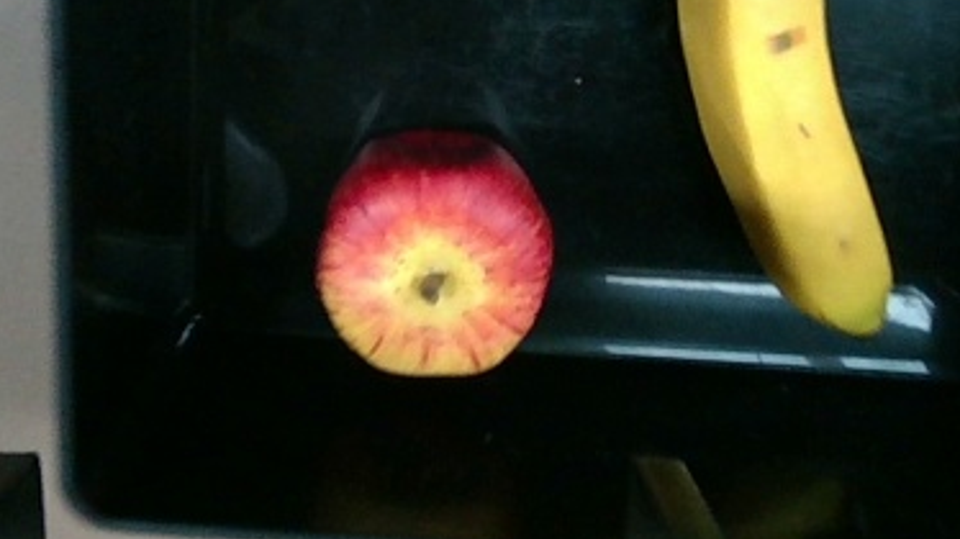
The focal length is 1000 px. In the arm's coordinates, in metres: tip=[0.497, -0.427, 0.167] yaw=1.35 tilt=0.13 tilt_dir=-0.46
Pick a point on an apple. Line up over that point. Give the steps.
Apple: at (437, 255)
Spot straight below the gripper: (372, 280)
Error right in the image ≈ 0.017 m
Error up in the image ≈ 0.007 m
Image right, in the arm's axes = (cos(yaw), sin(yaw)) = (cos(1.35), sin(1.35)) = (0.219, 0.976)
Image up, in the arm's axes = (-sin(yaw), cos(yaw)) = (-0.976, 0.219)
Move = error right × image right + error up × image up = 0.017 × (0.219, 0.976) + 0.007 × (-0.976, 0.219) = (-0.003, 0.018) m
Goal = tip + move = (0.497, -0.427) + (-0.003, 0.018) = (0.494, -0.409) m
Distance to move = √((-0.003)² + 0.018²) = 0.018 m
Already lined up (within 0.02 m)? 0.018 < 0.02, so yes
